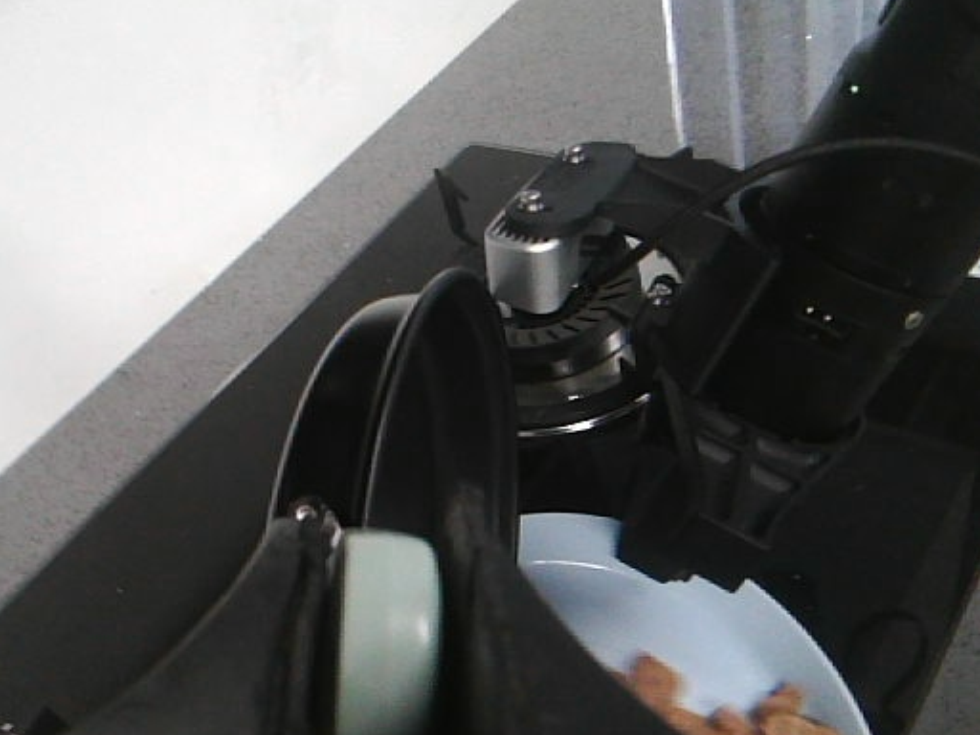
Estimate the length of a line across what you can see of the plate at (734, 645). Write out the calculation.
Real size ≈ 5.2 cm
Edge pixels: (694, 710), (771, 600)
Size in pixels = √((771 - 694)² + (710 - 600)²) = 134 px
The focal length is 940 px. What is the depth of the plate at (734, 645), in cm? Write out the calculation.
Depth = focal length × real size / size in pixels = 940 × 5.2 / 134 = 36.5 cm
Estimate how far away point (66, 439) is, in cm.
62.0
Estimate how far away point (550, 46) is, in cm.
81.1
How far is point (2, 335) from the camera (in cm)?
58.7
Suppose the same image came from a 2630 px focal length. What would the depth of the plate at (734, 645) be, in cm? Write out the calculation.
Depth = focal length × real size / size in pixels = 2630 × 5.2 / 134 = 102.1 cm
